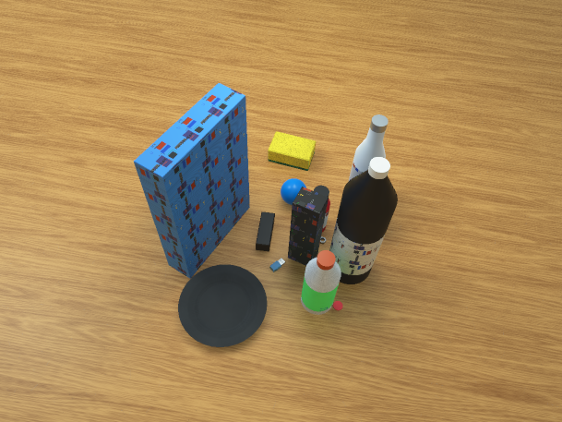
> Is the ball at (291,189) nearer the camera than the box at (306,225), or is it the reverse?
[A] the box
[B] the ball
[A] the box
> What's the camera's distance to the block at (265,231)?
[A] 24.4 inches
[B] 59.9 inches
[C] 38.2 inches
[C] 38.2 inches
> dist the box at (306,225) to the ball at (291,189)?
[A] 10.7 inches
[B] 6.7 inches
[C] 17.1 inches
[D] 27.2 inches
[B] 6.7 inches
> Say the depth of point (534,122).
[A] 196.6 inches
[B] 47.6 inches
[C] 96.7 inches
[B] 47.6 inches
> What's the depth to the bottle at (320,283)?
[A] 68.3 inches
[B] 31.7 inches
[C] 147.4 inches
[B] 31.7 inches
